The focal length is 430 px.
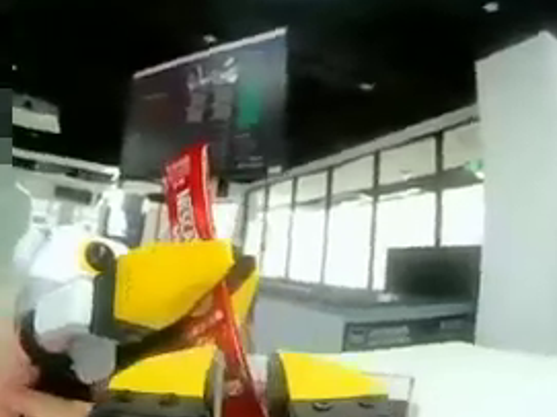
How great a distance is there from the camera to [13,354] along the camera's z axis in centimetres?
18.6

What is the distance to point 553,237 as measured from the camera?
2264mm

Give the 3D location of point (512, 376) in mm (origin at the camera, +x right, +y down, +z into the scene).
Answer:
(507, 381, 800)

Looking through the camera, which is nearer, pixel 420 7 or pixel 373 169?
pixel 420 7

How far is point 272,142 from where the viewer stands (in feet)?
3.11

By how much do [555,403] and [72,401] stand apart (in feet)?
2.41

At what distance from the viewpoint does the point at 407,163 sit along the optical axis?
436.3 cm

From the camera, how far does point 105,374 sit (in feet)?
0.58

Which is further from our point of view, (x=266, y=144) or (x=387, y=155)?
(x=387, y=155)

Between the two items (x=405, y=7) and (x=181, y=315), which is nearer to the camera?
(x=181, y=315)

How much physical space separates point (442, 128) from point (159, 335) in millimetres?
4229

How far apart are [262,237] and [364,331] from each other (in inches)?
149.23

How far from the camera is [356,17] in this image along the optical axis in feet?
8.68

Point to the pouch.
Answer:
[198,210]

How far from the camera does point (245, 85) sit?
1.01 meters

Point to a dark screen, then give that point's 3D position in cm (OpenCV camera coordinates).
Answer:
[202,103], at (-19.6, -26.9, 108.9)

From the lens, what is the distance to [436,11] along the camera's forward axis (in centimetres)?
247.0

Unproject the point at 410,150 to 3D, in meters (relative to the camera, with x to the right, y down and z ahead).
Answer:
(1.372, -0.567, 4.363)

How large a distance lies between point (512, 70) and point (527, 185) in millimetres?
811
